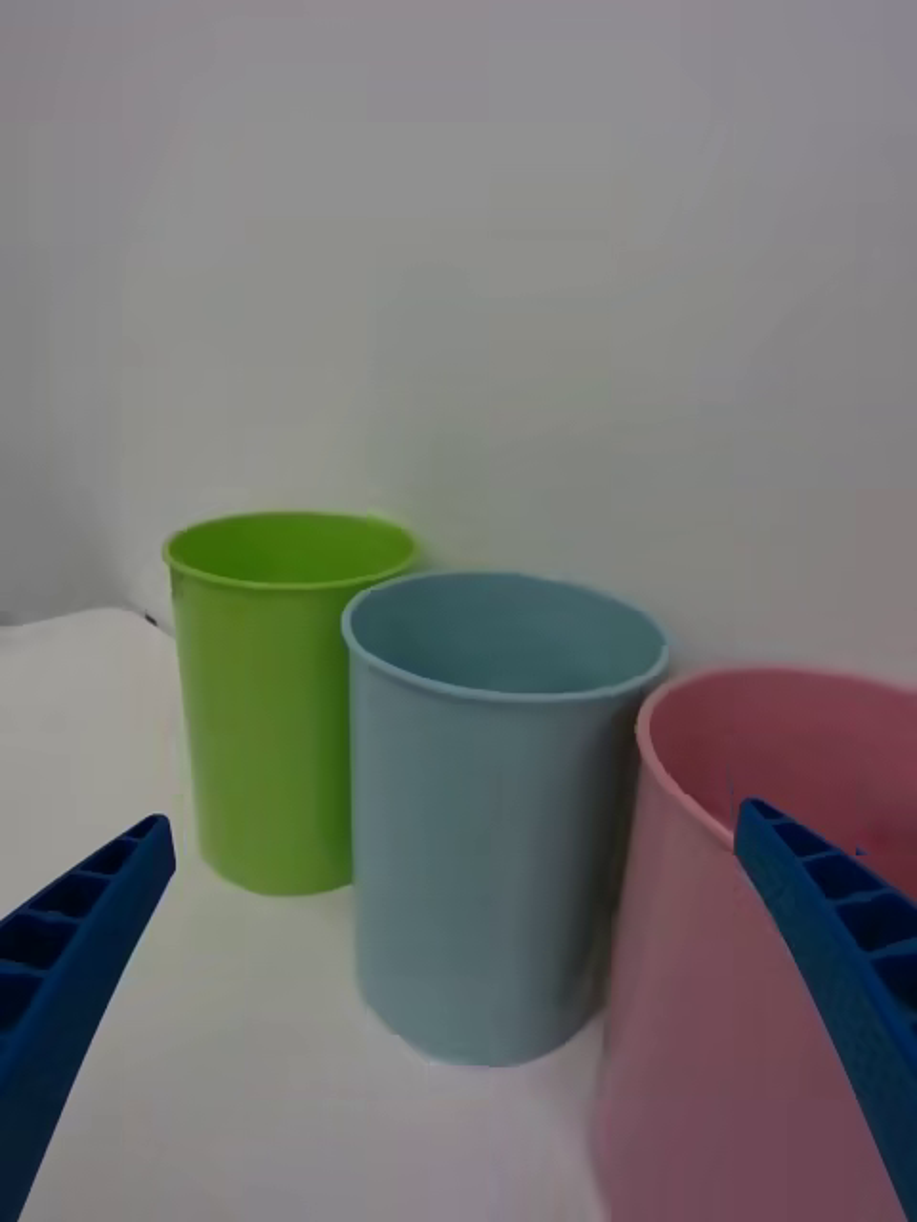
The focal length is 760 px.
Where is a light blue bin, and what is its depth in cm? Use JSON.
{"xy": [501, 802], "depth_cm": 32.4}
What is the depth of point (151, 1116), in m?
0.35
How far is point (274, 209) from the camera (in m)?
0.55
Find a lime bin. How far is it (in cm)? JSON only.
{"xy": [285, 688], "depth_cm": 43.4}
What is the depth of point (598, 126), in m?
0.38
